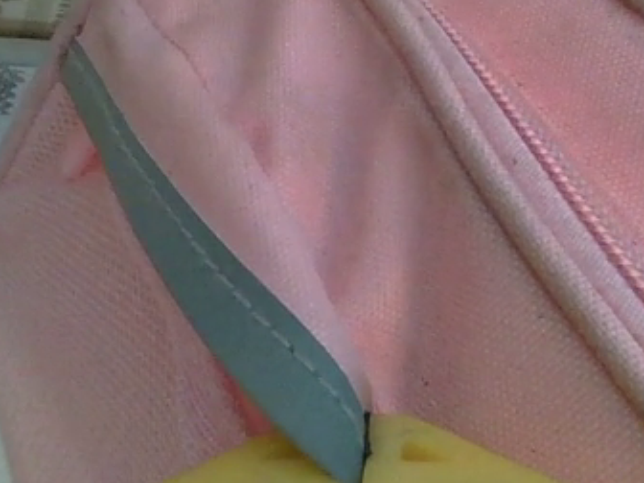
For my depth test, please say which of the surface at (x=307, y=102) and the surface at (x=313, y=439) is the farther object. The surface at (x=307, y=102)
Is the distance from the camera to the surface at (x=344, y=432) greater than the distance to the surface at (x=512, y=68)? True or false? False
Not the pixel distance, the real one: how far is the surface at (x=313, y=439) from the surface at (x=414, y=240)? Approximately 5.2 cm
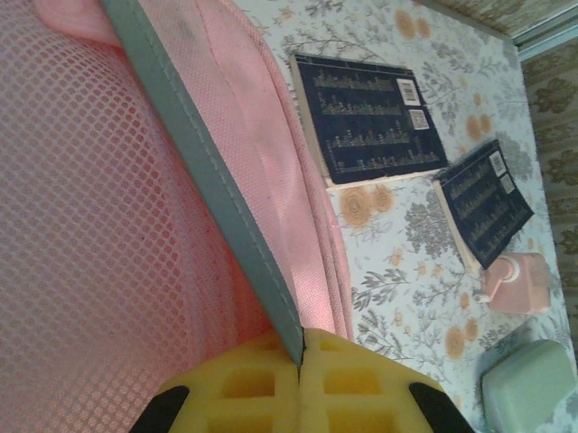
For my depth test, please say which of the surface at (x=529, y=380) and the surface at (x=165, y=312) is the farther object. The surface at (x=529, y=380)
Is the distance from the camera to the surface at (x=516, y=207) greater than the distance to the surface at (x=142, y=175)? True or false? True
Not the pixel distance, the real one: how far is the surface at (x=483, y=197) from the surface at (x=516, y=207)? Approximately 7.5 cm
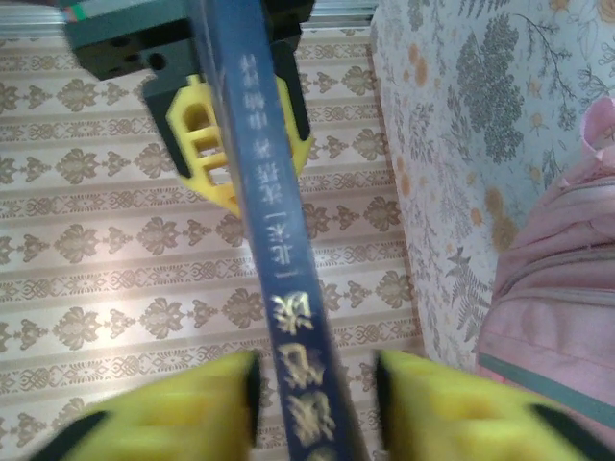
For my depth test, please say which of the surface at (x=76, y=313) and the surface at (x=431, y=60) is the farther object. The surface at (x=76, y=313)
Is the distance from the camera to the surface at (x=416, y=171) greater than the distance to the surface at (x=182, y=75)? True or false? True
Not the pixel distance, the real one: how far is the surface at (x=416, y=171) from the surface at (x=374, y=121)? Approximately 20.6 cm
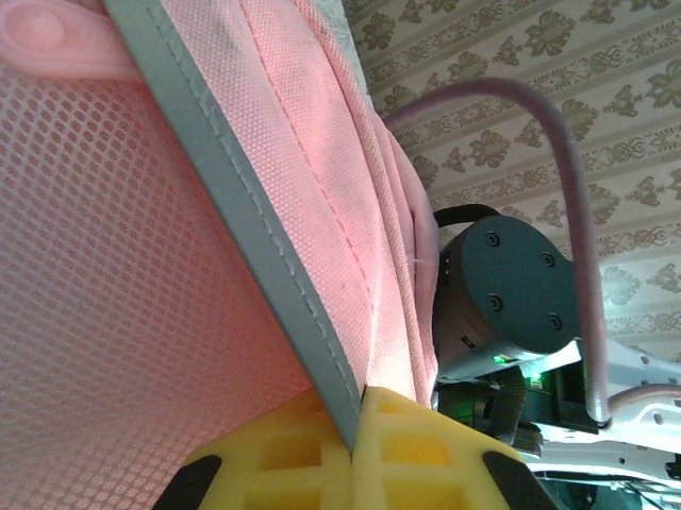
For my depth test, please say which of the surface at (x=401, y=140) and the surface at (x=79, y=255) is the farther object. The surface at (x=401, y=140)
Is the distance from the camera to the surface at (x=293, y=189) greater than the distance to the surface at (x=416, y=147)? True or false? False
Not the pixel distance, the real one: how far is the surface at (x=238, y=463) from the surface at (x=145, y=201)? Approximately 5.7 cm
